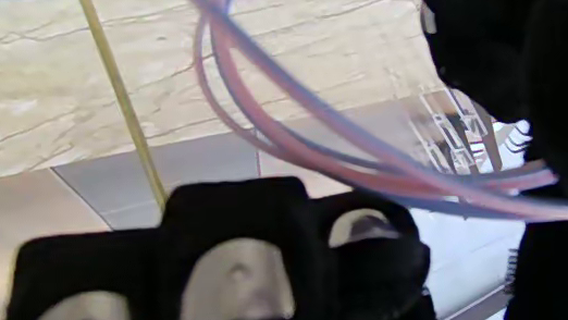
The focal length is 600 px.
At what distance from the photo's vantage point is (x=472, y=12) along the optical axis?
211 millimetres

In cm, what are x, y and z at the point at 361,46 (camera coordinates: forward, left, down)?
(53.2, -7.2, -10.3)

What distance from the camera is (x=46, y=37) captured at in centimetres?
34.8

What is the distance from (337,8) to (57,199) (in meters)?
0.298

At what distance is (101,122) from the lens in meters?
0.478

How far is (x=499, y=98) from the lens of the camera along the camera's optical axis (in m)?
0.209

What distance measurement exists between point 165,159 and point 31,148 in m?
0.140

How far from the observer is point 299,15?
0.433m

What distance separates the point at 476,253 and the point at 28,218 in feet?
1.873

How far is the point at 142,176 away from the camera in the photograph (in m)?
0.595

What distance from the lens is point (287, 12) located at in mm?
424

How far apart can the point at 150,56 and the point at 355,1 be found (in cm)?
15.4

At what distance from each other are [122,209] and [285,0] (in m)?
0.271

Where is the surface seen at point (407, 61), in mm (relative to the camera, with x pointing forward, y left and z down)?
(619, -133, -104)

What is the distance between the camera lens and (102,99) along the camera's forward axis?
442 mm

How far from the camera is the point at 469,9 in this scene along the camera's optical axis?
21.2cm

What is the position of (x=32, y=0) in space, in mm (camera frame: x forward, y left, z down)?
(315, 121, -79)
